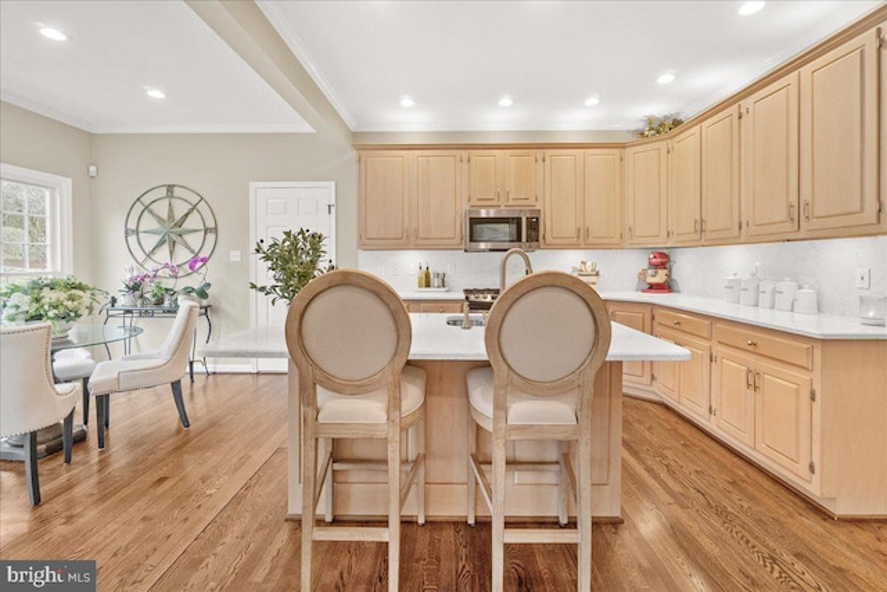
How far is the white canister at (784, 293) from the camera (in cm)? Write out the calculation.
Edges: (787, 278), (787, 311)
Real span ≈ 22.2 cm
Apparent span = 311 − 278 = 33 px
Focal length ≈ 440 px
Depth = focal length × real span / apparent span = 440 × 22.2 / 33 = 296.0 cm
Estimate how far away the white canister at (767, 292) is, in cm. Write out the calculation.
Edges: (767, 279), (765, 308)
Real span ≈ 20.4 cm
Apparent span = √((767 − 765)² + (308 − 279)²) = 29 px
Depth = focal length × real span / apparent span = 440 × 20.4 / 29 = 309.5 cm
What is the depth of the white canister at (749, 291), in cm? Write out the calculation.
Edges: (750, 276), (748, 306)
Real span ≈ 21.8 cm
Apparent span = √((750 − 748)² + (306 − 276)²) = 30 px
Depth = focal length × real span / apparent span = 440 × 21.8 / 30 = 319.7 cm
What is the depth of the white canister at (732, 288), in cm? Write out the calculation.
Edges: (733, 274), (730, 303)
Real span ≈ 23.0 cm
Apparent span = √((733 − 730)² + (303 − 274)²) = 29 px
Depth = focal length × real span / apparent span = 440 × 23.0 / 29 = 349.0 cm
